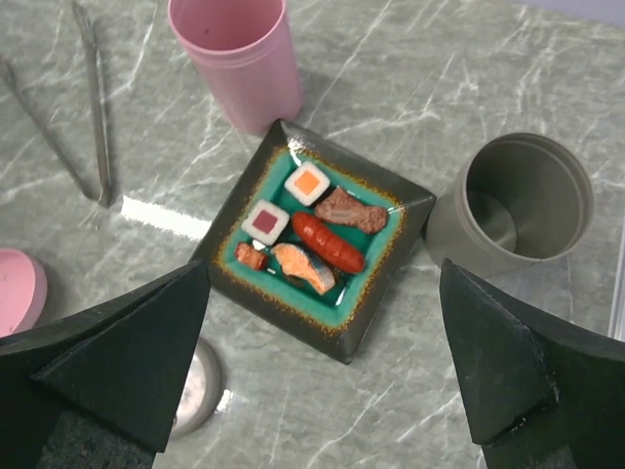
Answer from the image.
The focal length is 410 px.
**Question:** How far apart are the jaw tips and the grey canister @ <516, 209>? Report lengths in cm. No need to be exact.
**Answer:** About 35 centimeters from the grey canister @ <516, 209>.

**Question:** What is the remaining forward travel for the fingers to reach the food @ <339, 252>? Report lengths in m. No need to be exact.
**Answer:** The food @ <339, 252>: 0.16 meters.

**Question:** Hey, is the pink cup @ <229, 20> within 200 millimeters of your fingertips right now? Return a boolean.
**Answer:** false

